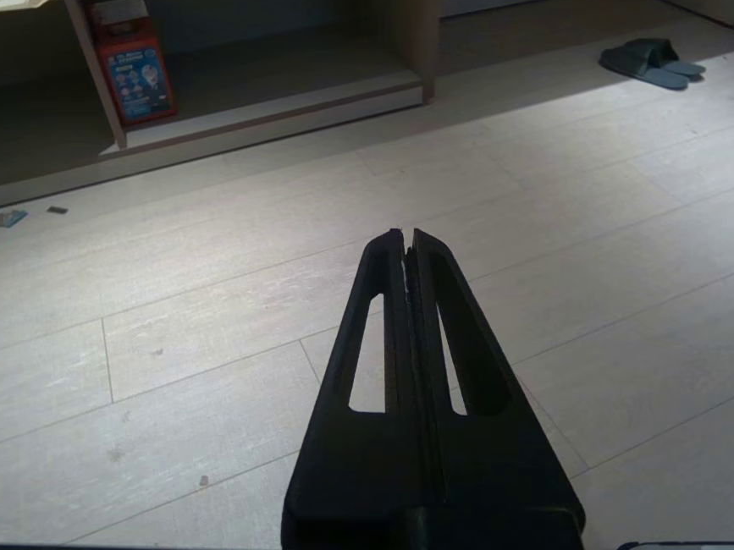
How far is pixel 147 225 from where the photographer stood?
117.2 cm

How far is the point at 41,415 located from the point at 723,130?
5.444 feet

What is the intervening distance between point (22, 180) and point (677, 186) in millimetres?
1468

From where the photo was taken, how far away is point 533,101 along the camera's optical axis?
154.1 centimetres

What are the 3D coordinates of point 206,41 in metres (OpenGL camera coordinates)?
(-0.481, 0.707, -1.640)

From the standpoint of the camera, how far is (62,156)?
4.059ft

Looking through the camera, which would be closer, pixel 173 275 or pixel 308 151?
pixel 173 275

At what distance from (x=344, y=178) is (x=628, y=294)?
2.134ft

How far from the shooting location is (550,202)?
121.5cm

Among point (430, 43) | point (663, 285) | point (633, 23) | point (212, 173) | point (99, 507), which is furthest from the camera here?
point (633, 23)

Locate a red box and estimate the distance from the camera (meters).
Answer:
(135, 67), 1.247 meters

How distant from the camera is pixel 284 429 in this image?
0.83 metres

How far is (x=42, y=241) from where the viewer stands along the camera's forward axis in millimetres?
1133

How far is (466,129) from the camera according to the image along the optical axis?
1.44 m

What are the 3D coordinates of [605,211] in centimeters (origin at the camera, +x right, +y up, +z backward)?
(51.7, 13.9, -119.4)

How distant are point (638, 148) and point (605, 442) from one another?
0.85m

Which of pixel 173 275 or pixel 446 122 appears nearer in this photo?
pixel 173 275

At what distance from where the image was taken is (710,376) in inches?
35.15
